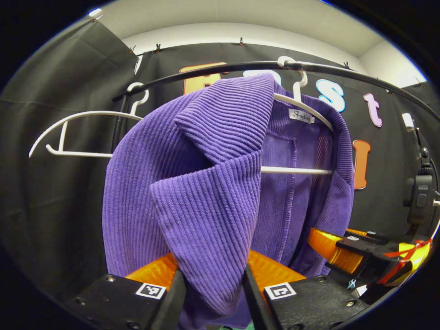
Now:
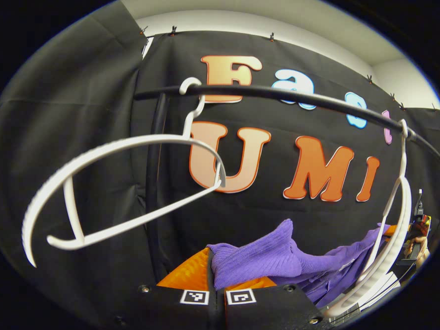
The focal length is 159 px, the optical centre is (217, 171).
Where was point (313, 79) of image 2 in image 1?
[281, 72]
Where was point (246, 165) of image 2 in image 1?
hidden
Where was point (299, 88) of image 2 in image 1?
hidden
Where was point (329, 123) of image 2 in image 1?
hidden
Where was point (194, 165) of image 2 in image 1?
hidden
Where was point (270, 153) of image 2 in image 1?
hidden
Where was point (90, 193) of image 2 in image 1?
[89, 179]
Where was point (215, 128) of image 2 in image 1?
hidden
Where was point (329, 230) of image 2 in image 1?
hidden
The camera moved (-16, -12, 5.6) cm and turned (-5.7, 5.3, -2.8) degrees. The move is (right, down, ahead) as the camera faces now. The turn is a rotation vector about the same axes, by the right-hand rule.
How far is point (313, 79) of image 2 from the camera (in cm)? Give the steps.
Same point in image 1: (281, 72)
Lens distortion: too large to triangulate
Estimated depth ≈ 53.8 cm
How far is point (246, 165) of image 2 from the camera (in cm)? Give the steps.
Same point in image 1: hidden, so can't triangulate
Estimated depth ≈ 61.4 cm
